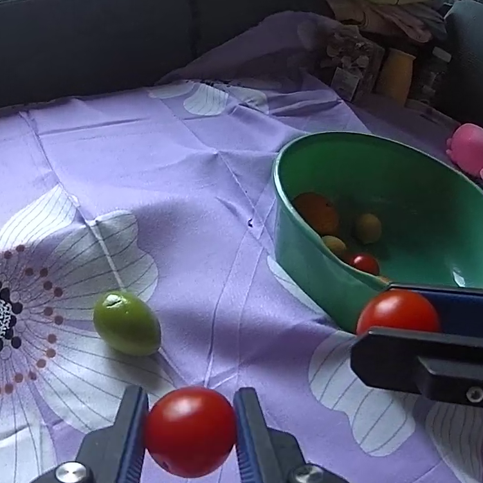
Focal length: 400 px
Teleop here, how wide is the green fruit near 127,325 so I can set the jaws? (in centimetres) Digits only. 4.4
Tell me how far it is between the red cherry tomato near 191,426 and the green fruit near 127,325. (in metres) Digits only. 0.125
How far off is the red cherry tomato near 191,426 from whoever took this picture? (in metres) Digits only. 0.102
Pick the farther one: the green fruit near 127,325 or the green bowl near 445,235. green bowl
